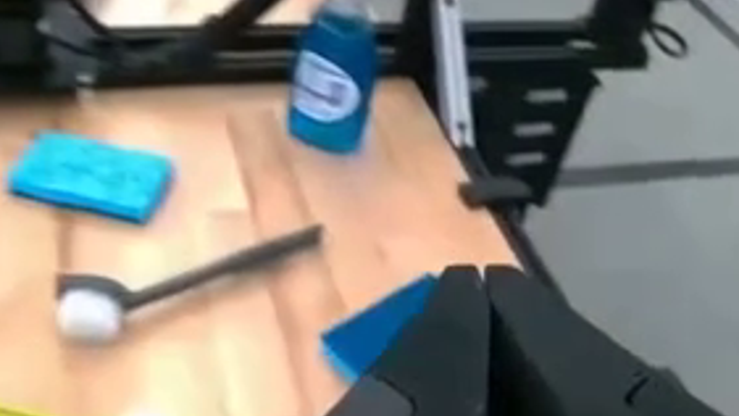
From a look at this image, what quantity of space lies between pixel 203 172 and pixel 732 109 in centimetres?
227.6

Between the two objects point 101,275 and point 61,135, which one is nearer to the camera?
point 101,275

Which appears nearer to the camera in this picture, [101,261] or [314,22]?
[101,261]

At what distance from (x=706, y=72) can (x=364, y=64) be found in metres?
2.333

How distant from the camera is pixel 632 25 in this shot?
0.898 meters

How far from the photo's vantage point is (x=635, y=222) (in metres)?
2.075

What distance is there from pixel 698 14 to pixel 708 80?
0.455 meters

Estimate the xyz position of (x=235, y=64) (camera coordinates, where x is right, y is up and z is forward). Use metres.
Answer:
(-0.123, 0.133, 0.789)

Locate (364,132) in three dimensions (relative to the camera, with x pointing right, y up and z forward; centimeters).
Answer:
(-0.4, 6.7, 75.2)

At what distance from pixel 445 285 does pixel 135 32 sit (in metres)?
0.744

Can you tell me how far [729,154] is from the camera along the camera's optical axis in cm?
238.7

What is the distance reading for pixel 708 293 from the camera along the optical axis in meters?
1.926

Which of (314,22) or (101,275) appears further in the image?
(314,22)

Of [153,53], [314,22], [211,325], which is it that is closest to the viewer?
[211,325]

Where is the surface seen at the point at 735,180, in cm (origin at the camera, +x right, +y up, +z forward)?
(100.1, 7.6, 228.0)

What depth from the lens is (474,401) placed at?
0.233 feet

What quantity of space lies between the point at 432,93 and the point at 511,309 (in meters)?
0.752

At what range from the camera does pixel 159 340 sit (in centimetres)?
56.6

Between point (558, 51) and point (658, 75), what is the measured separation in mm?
1911

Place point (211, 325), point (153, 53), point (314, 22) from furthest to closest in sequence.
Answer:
point (153, 53) → point (314, 22) → point (211, 325)

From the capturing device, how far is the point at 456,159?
764 millimetres

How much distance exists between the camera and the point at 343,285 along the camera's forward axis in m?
0.629

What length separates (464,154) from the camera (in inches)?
30.33
